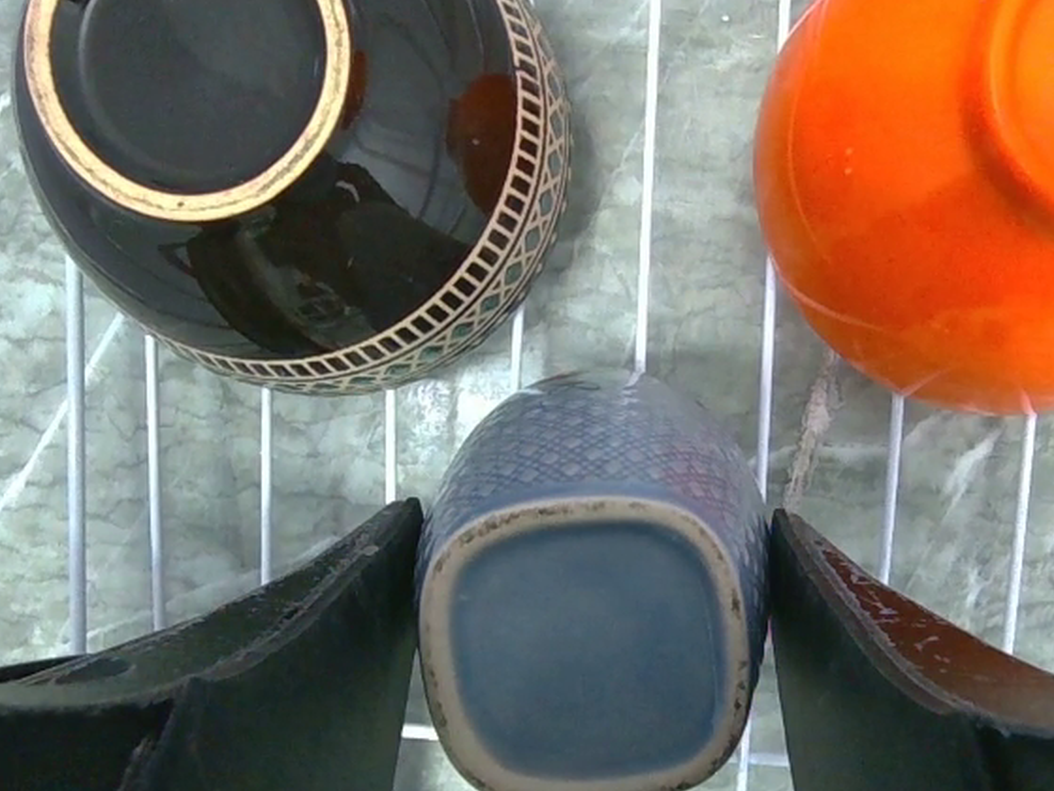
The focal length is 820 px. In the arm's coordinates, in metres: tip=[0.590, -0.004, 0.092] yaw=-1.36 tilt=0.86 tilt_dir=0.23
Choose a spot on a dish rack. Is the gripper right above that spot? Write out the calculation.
Dish rack: at (652, 219)
Spot straight below the gripper: (604, 525)
Offset right in the image ~ 0.007 m
Offset up in the image ~ 0.071 m
Image right, in the arm's axes = (cos(yaw), sin(yaw)) = (cos(-1.36), sin(-1.36)) = (0.209, -0.978)
Image up, in the arm's axes = (-sin(yaw), cos(yaw)) = (0.978, 0.209)
Move = offset right * image right + offset up * image up = 0.007 * (0.209, -0.978) + 0.071 * (0.978, 0.209) = (0.071, 0.008) m
New position = tip + move = (0.590, -0.004) + (0.071, 0.008) = (0.661, 0.004) m
Distance to move = sqrt(0.071**2 + 0.008**2) = 0.071 m
Lined up (within 0.02 m)? 0.071 >= 0.02, so no
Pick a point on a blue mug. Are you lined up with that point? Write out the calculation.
Blue mug: at (591, 661)
Spot straight below the gripper: (604, 525)
Offset right in the image ~ 0.000 m
Offset up in the image ~ -0.012 m
Image right, in the arm's axes = (cos(yaw), sin(yaw)) = (cos(-1.36), sin(-1.36)) = (0.209, -0.978)
Image up, in the arm's axes = (-sin(yaw), cos(yaw)) = (0.978, 0.209)
Move = offset right * image right + offset up * image up = 0.000 * (0.209, -0.978) + (-0.012) * (0.978, 0.209) = (-0.012, -0.003) m
New position = tip + move = (0.590, -0.004) + (-0.012, -0.003) = (0.578, -0.007) m
Distance to move = sqrt((-0.012)**2 + (-0.003)**2) = 0.012 m
Lined up (within 0.02 m)? 0.012 < 0.02, so yes
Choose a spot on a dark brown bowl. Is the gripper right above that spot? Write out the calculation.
Dark brown bowl: at (275, 162)
Spot straight below the gripper: (604, 525)
Offset right in the image ~ -0.052 m
Offset up in the image ~ 0.061 m
Image right, in the arm's axes = (cos(yaw), sin(yaw)) = (cos(-1.36), sin(-1.36)) = (0.209, -0.978)
Image up, in the arm's axes = (-sin(yaw), cos(yaw)) = (0.978, 0.209)
Move = offset right * image right + offset up * image up = -0.052 * (0.209, -0.978) + 0.061 * (0.978, 0.209) = (0.049, 0.064) m
New position = tip + move = (0.590, -0.004) + (0.049, 0.064) = (0.639, 0.060) m
Distance to move = sqrt(0.049**2 + 0.064**2) = 0.081 m
Lined up (within 0.02 m)? 0.081 >= 0.02, so no
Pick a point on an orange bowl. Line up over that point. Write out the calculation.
Orange bowl: at (1047, 162)
Spot straight below the gripper: (604, 525)
Offset right in the image ~ 0.069 m
Offset up in the image ~ 0.061 m
Image right, in the arm's axes = (cos(yaw), sin(yaw)) = (cos(-1.36), sin(-1.36)) = (0.209, -0.978)
Image up, in the arm's axes = (-sin(yaw), cos(yaw)) = (0.978, 0.209)
Move = offset right * image right + offset up * image up = 0.069 * (0.209, -0.978) + 0.061 * (0.978, 0.209) = (0.074, -0.055) m
New position = tip + move = (0.590, -0.004) + (0.074, -0.055) = (0.664, -0.059) m
Distance to move = sqrt(0.074**2 + (-0.055)**2) = 0.092 m
Lined up before moving (within 0.02 m)? 0.092 >= 0.02, so no
